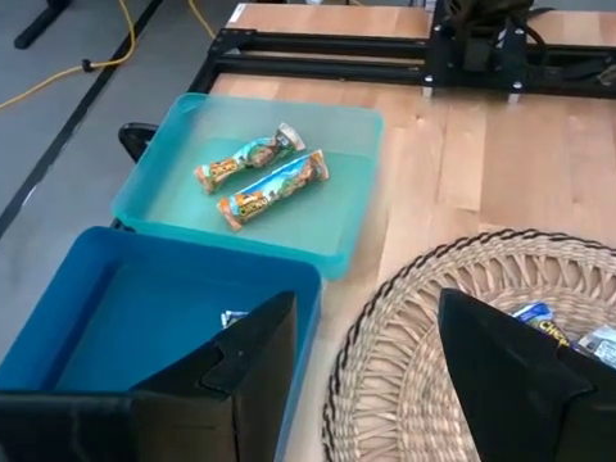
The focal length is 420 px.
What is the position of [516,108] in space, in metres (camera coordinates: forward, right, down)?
(0.517, 0.263, -0.155)

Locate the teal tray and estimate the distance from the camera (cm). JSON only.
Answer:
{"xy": [180, 141], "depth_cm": 52.4}

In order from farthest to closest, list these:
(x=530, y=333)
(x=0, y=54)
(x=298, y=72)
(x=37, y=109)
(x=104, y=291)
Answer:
(x=0, y=54)
(x=37, y=109)
(x=298, y=72)
(x=104, y=291)
(x=530, y=333)

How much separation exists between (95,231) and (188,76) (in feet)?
6.30

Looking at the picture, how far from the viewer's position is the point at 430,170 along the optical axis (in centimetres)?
48.7

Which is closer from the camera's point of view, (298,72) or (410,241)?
(410,241)

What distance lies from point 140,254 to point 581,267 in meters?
0.45

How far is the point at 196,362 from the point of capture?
6.6cm

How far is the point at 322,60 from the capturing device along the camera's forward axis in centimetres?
59.3

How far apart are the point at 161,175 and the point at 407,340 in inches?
13.20

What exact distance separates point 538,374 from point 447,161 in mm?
460

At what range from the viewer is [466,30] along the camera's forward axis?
489 millimetres

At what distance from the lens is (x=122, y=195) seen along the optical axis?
44.5cm

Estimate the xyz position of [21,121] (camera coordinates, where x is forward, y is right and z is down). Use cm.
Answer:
(213.3, -146.2, -55.9)

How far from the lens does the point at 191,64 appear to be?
218.1 centimetres

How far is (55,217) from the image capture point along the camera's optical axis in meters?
1.75

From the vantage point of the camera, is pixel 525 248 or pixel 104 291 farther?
pixel 104 291

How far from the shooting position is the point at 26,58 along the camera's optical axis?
244.7cm
